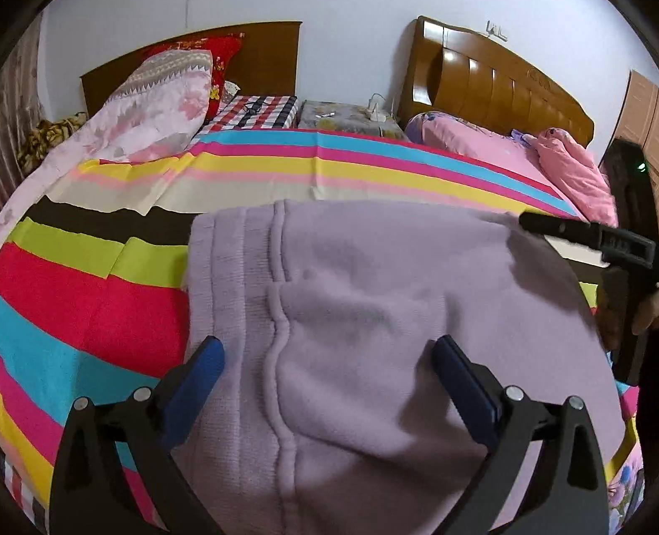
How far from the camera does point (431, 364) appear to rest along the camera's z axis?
102 millimetres

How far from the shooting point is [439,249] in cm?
13.3

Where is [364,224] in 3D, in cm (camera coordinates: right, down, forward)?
(1.8, -2.3, 13.4)

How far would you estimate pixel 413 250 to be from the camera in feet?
0.425

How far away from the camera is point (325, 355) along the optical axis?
10.0cm

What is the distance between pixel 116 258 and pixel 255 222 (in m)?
0.149

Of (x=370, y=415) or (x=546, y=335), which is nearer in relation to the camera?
(x=370, y=415)

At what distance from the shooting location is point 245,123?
878mm

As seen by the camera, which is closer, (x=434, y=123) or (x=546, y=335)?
(x=546, y=335)

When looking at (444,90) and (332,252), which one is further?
(444,90)

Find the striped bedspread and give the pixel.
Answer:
(101, 296)

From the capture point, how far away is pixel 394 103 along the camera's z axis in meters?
1.257

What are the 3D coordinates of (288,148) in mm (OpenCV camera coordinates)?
(-55, -161, 322)

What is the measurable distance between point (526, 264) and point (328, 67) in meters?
1.437

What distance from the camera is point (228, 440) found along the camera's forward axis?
0.081 m

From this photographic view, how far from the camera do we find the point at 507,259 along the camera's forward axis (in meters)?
0.140

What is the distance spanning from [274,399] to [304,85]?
1504mm

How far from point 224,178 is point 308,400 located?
0.250 metres

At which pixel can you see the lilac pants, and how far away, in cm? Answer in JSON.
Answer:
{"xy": [373, 296], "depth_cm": 11.4}
